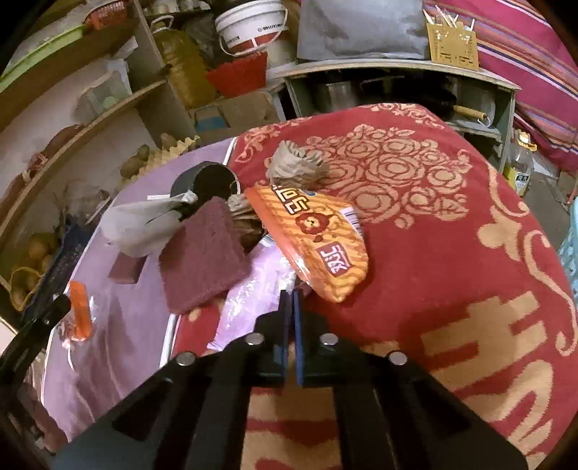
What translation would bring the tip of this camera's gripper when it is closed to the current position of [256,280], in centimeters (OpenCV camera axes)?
(-2.1, -1.0, 0.4)

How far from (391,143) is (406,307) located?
204mm

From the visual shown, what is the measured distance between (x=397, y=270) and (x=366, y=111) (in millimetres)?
289

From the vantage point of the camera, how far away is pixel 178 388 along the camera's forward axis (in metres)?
0.050

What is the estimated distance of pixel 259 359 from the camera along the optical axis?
2.78 inches

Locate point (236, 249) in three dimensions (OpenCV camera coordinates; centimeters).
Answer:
(-3.5, 0.8, 14.2)

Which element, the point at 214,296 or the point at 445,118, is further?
the point at 445,118

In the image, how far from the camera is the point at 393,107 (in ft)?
0.966

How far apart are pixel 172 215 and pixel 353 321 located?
0.151 m

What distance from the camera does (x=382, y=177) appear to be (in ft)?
0.652

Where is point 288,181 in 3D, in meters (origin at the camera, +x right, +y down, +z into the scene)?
(-0.001, -0.051, 0.199)

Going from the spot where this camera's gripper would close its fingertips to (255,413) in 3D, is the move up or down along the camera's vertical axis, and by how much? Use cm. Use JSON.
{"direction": "down", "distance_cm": 6.5}

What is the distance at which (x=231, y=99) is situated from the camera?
22.90 inches

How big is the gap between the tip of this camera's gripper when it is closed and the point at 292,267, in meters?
0.019

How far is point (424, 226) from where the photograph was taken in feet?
0.491

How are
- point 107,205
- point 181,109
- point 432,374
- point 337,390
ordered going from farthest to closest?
1. point 181,109
2. point 107,205
3. point 432,374
4. point 337,390

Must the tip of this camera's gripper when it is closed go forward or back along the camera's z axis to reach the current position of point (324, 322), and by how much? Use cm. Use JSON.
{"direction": "back", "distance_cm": 3.6}

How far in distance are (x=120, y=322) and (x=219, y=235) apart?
0.159 metres

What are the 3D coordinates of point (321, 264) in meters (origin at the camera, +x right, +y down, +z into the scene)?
(0.018, 0.016, 0.126)

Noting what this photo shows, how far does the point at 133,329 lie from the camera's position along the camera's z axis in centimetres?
16.1

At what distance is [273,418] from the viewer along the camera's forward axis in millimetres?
94

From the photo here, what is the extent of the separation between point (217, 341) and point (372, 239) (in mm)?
131

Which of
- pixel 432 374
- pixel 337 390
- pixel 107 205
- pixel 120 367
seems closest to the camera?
pixel 337 390

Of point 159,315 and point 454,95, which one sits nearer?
point 159,315

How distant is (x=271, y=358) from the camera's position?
0.072 m

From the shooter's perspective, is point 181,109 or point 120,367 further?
point 181,109

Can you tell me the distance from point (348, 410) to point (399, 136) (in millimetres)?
292
